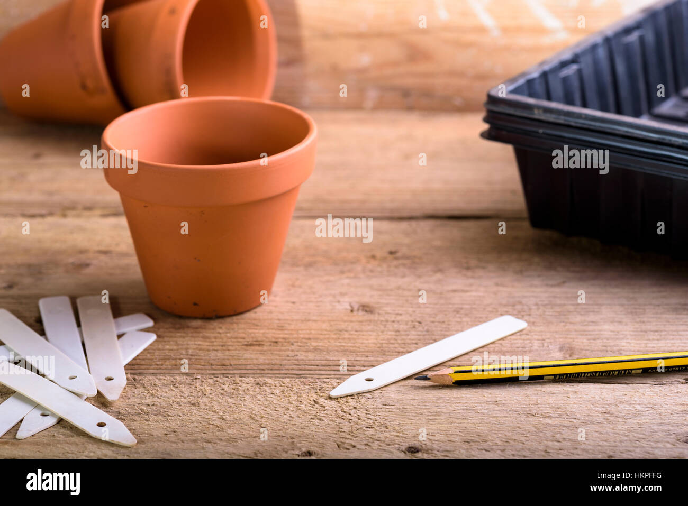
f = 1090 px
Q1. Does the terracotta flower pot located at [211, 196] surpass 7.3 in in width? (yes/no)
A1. no

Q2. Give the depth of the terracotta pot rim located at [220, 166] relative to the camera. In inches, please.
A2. 19.3 in

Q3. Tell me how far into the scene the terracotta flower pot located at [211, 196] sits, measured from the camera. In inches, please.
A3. 19.4 in

